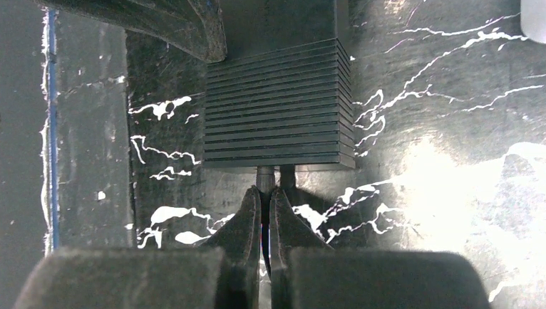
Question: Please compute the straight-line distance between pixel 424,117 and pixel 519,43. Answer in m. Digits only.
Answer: 0.050

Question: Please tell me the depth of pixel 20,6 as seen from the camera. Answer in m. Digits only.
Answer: 0.235

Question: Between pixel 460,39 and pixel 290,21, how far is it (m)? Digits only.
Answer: 0.080

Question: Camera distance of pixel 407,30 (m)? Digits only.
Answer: 0.150

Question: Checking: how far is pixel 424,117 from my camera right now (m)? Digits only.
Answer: 0.145

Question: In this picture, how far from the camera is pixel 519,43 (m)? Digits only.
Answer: 0.136

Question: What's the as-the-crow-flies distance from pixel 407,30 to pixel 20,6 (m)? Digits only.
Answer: 0.279

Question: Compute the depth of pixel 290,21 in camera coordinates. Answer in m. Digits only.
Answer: 0.133

